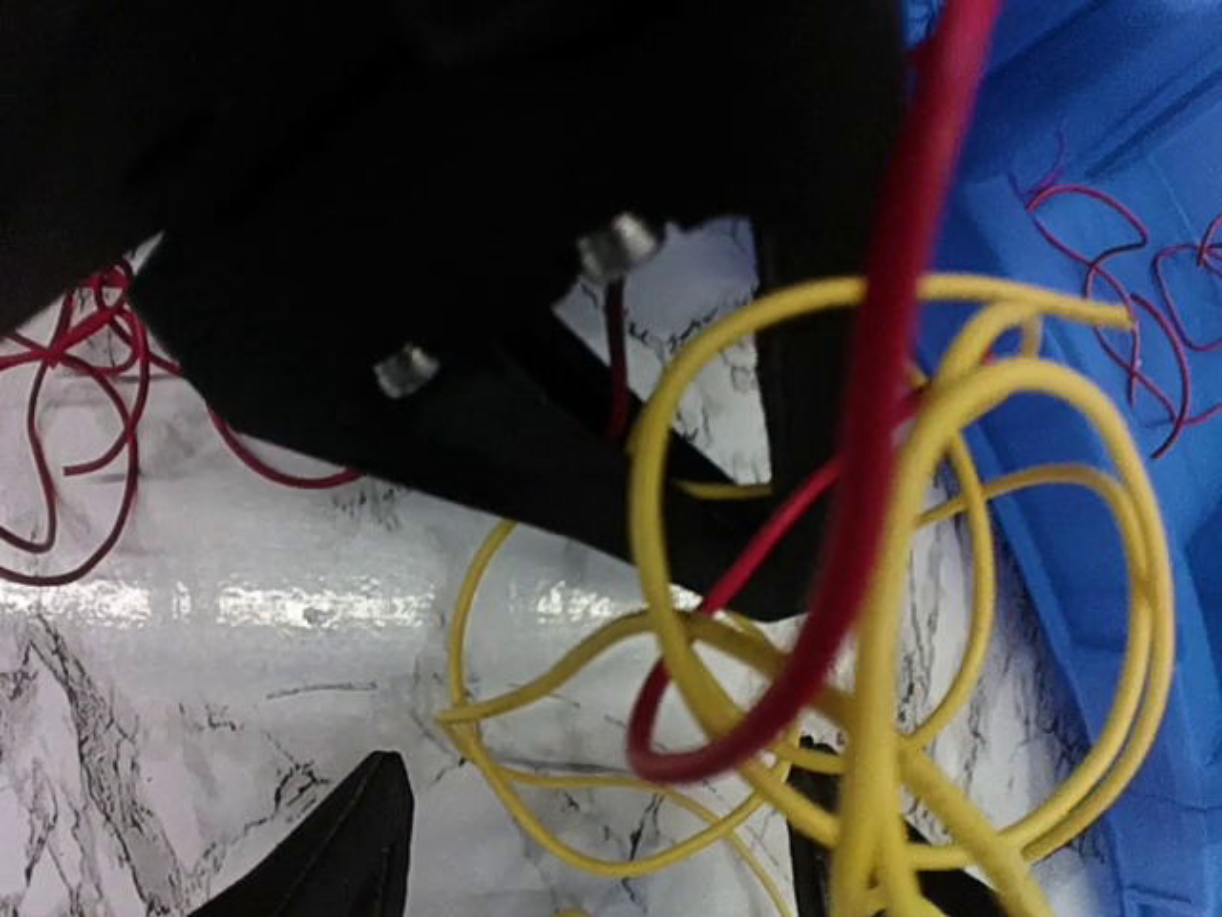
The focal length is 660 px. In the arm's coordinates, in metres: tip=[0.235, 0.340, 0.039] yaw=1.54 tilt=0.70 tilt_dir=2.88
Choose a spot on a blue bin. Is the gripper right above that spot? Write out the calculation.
Blue bin: at (1096, 46)
Going straight down, the gripper lands at: (574, 750)
Offset right in the image ≈ 0.073 m
Offset up in the image ≈ 0.108 m
Image right, in the arm's axes = (cos(yaw), sin(yaw)) = (cos(1.54), sin(1.54)) = (0.031, 1.000)
Image up, in the arm's axes = (-sin(yaw), cos(yaw)) = (-1.000, 0.031)
Move = offset right × image right + offset up × image up = 0.073 × (0.031, 1.000) + 0.108 × (-1.000, 0.031) = (-0.106, 0.076) m
Goal = tip + move = (0.235, 0.340) + (-0.106, 0.076) = (0.129, 0.416) m
Length of the move = √((-0.106)² + 0.076²) = 0.130 m
Lined up (within 0.02 m)? 0.130 ≥ 0.02, so no
